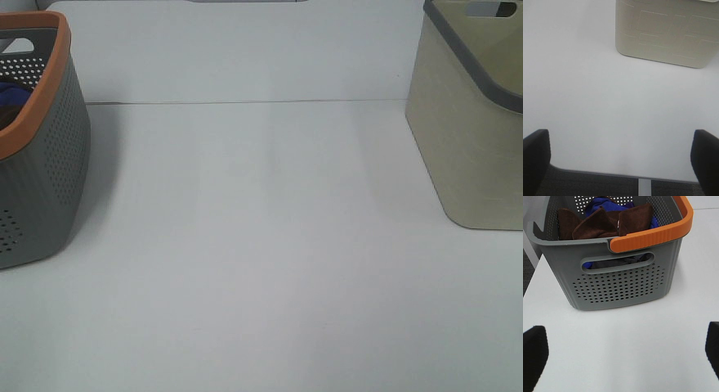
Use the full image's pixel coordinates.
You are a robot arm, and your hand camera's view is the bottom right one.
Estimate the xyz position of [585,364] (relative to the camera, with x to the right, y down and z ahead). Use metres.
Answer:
(-0.063, 0.125, 0.368)

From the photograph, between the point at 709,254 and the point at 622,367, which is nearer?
the point at 622,367

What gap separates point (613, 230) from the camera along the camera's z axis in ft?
1.610

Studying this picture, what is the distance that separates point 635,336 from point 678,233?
0.206m

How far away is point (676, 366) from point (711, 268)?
0.874 ft

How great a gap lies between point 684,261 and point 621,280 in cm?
23.2

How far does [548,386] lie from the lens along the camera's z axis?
350 millimetres

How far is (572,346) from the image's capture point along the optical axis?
39.1 centimetres

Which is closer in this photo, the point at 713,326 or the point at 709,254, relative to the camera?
the point at 713,326

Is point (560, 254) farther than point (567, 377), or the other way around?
point (567, 377)

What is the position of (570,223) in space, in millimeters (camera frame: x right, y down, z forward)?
(-123, -174, 492)

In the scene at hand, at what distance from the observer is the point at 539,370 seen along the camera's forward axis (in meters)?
0.113

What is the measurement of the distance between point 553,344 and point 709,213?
60.6cm

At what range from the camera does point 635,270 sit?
0.348 m

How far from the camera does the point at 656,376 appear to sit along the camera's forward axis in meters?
0.346

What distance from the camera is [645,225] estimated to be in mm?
502

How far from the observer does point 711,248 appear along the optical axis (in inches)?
21.19
